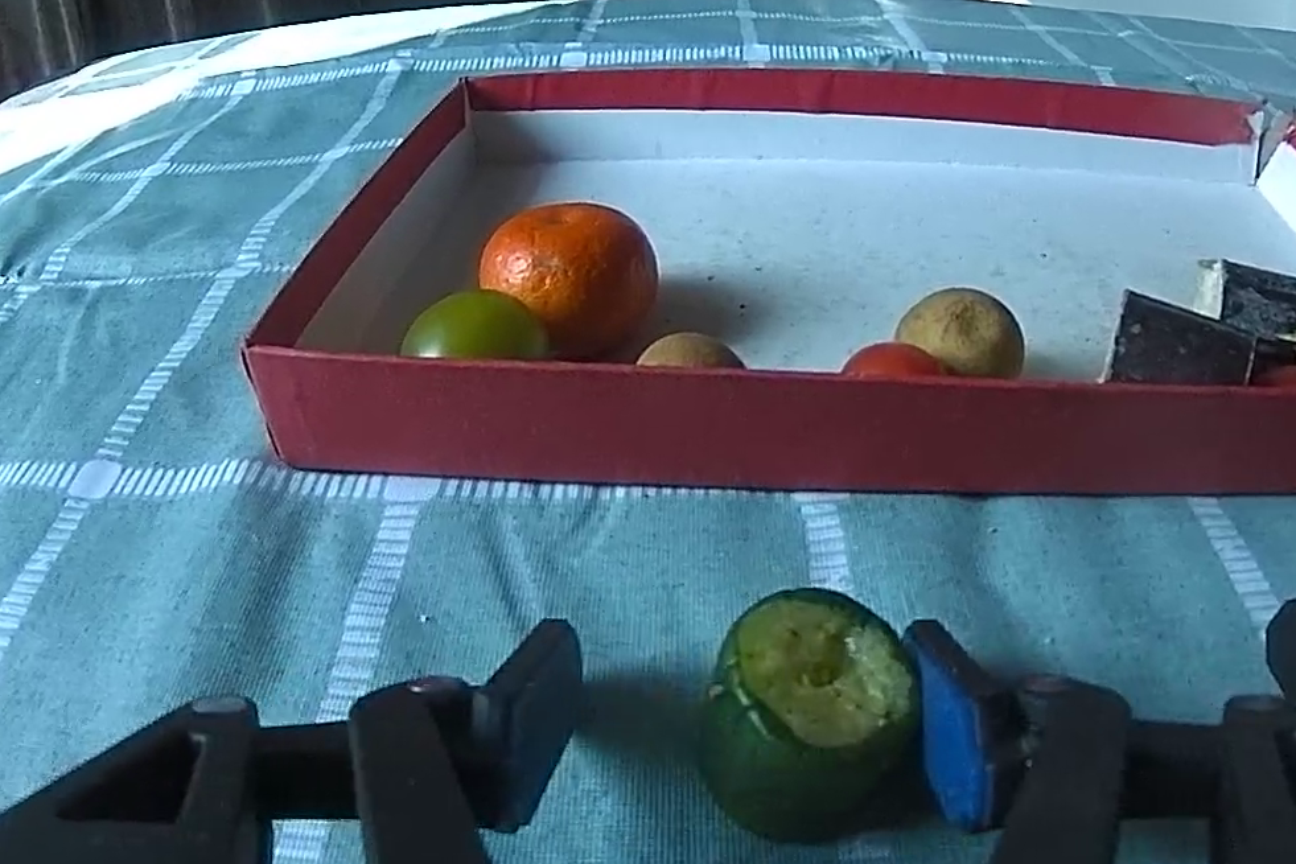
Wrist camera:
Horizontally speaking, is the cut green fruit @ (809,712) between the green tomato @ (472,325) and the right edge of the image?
Yes.
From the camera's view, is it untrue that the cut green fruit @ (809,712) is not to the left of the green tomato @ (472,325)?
No.
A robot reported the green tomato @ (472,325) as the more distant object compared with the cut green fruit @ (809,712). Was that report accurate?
Yes.
